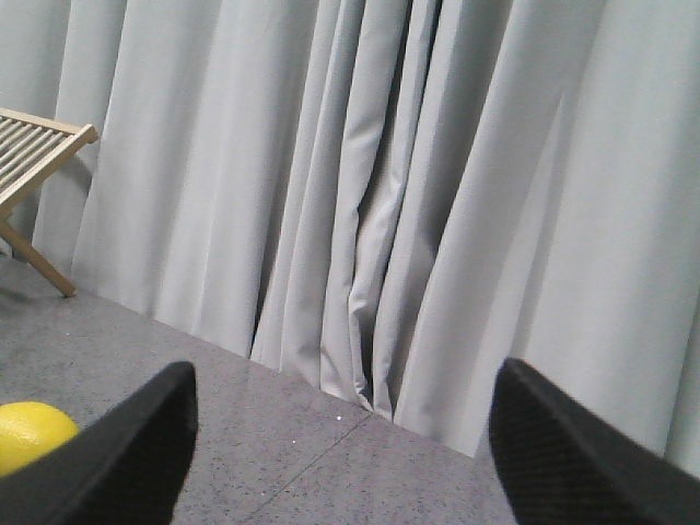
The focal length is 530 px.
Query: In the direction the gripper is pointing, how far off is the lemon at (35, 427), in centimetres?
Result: 22.7 cm
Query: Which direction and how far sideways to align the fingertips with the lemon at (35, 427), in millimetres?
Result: 228 mm to the left
